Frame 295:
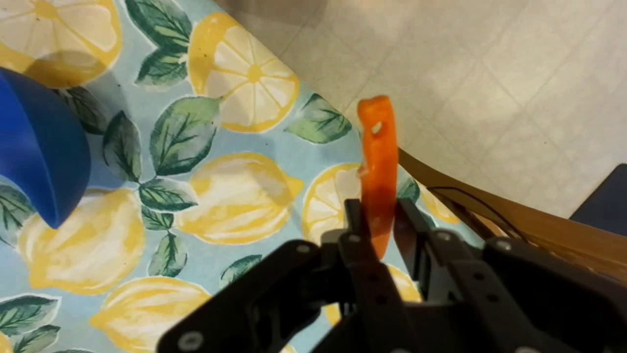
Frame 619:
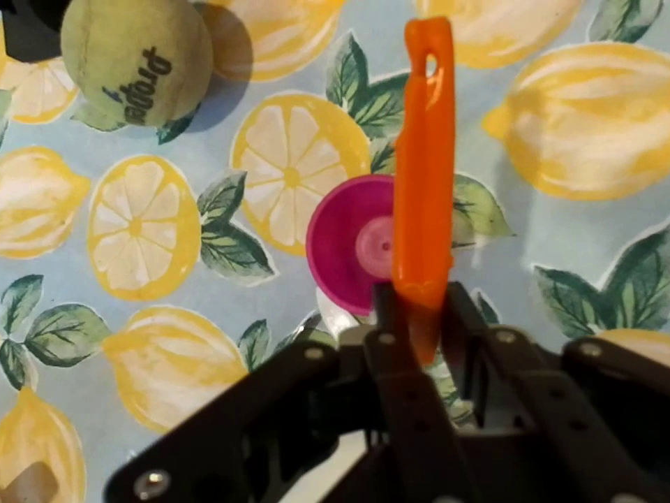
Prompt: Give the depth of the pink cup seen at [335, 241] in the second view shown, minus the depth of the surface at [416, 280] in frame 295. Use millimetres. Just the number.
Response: 85

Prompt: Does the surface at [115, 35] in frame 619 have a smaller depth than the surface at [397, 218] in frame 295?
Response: no

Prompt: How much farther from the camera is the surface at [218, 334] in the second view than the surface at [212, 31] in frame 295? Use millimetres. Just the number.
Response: 45

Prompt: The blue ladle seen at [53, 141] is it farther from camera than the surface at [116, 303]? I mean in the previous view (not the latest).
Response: no

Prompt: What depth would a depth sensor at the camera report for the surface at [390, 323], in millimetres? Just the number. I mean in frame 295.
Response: 78

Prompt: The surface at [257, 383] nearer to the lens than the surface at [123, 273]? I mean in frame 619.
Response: yes

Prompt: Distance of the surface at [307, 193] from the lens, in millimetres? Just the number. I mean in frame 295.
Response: 265

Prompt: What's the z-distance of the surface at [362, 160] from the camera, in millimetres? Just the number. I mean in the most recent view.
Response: 249

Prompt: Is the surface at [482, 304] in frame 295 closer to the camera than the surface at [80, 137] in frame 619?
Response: yes

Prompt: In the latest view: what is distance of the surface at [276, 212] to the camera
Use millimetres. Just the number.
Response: 260

